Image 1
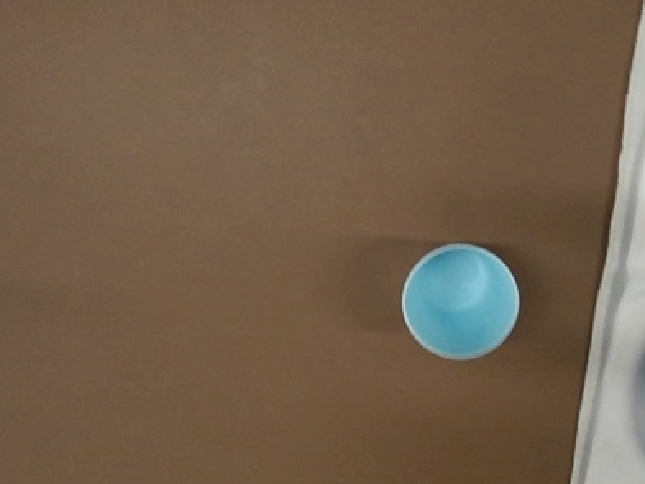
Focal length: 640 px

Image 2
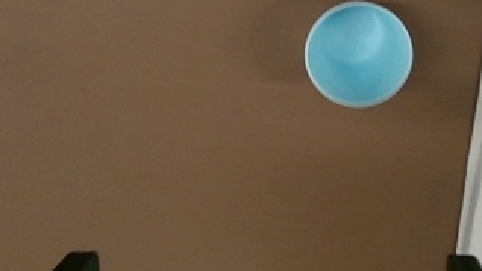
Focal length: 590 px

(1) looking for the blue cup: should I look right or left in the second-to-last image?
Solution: right
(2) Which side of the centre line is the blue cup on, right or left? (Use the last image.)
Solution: right
